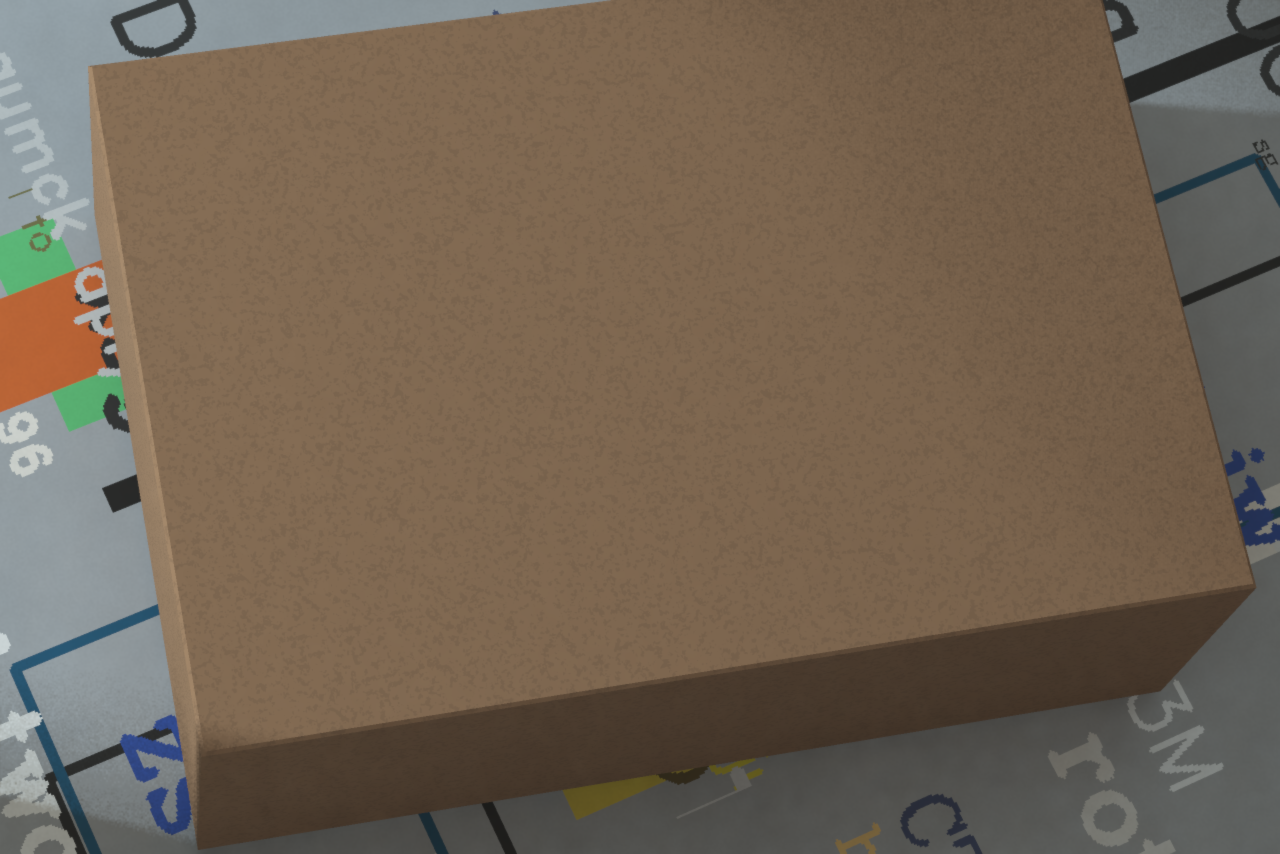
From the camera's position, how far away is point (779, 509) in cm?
80.1

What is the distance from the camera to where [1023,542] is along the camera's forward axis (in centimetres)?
80.6

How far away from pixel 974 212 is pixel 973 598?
9.1cm

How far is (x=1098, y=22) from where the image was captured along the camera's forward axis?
33.53 inches

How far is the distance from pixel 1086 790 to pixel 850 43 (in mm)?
187

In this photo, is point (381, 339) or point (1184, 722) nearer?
point (381, 339)

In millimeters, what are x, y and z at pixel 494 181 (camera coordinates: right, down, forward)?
(-32, -55, 820)

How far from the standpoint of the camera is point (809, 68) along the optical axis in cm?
83.9

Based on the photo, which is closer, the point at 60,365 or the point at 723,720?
the point at 723,720

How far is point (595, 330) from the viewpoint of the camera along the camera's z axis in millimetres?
810

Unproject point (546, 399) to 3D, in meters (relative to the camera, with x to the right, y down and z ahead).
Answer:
(-0.020, -0.006, 0.803)

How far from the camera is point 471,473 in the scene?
796mm

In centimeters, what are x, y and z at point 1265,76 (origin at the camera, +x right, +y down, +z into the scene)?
(16.1, -9.0, 94.9)

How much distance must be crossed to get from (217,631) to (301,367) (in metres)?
0.062

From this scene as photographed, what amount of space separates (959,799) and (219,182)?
0.751 ft

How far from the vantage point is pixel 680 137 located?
829mm

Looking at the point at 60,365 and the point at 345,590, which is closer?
the point at 345,590

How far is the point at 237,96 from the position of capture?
2.687 feet

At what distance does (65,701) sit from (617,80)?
0.632ft

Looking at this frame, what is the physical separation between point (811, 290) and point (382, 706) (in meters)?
0.136

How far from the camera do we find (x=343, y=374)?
0.800 metres
